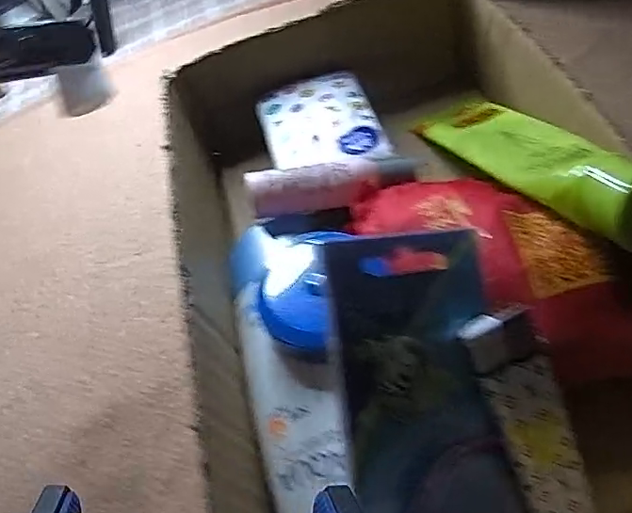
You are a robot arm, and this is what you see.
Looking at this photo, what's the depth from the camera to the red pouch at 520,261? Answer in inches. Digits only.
8

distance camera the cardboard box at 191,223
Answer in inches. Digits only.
10

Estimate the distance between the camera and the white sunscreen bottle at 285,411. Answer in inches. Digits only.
8

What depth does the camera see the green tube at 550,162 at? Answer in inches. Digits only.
8

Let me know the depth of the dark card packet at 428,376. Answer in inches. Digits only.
7

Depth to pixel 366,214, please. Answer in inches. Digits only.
9

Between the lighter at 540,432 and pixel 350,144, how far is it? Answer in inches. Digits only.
6

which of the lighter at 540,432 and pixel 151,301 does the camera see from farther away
pixel 151,301

